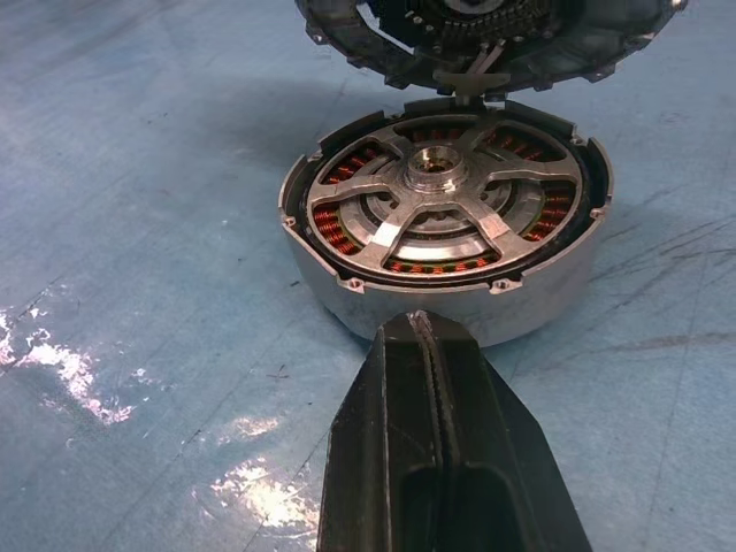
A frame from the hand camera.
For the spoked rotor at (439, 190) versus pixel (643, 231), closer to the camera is the spoked rotor at (439, 190).
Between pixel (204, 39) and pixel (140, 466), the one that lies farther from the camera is pixel (204, 39).
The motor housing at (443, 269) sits 10.5 centimetres from the camera.
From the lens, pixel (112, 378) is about 14.9 centimetres away.
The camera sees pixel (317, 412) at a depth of 12.7 centimetres.
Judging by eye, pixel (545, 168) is 12.5 centimetres from the camera.
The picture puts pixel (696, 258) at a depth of 14.0 centimetres.
